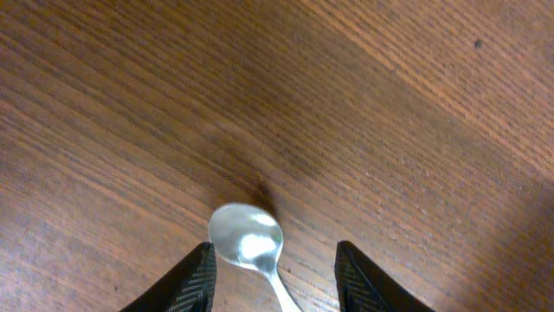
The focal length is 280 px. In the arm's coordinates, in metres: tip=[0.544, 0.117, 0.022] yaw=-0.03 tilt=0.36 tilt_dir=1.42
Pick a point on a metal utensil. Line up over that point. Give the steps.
Metal utensil: at (245, 229)
Spot straight below the gripper: (273, 232)
Gap right in the picture ≈ -0.011 m
Gap up in the picture ≈ 0.003 m
Picture right, in the arm's axes = (cos(yaw), sin(yaw)) = (cos(-0.03), sin(-0.03)) = (1.000, -0.030)
Picture up, in the arm's axes = (-sin(yaw), cos(yaw)) = (0.030, 1.000)
Move = gap right × picture right + gap up × picture up = -0.011 × (1.000, -0.030) + 0.003 × (0.030, 1.000) = (-0.011, 0.003) m
New position = tip + move = (0.544, 0.117) + (-0.011, 0.003) = (0.533, 0.120) m
Length of the move = √((-0.011)² + 0.003²) = 0.011 m
Lined up before moving (within 0.02 m)? 0.011 < 0.02, so yes
